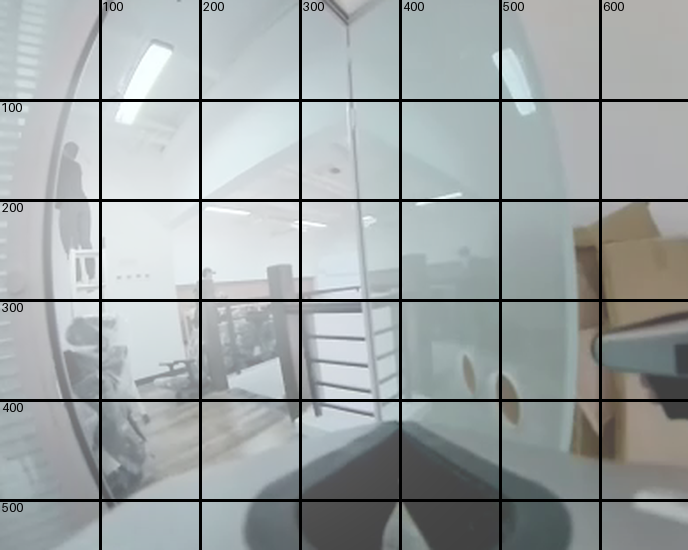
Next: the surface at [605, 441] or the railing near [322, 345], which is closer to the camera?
The surface at [605, 441]
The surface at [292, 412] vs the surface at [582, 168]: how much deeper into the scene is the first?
116 centimeters
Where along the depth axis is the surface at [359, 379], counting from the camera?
158 centimeters
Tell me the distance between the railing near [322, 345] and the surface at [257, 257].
235 centimeters
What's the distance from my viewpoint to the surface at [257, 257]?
373 centimeters
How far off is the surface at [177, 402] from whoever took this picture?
228 centimeters
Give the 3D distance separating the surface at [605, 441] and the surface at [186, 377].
315 centimeters
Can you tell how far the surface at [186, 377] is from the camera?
248 centimeters
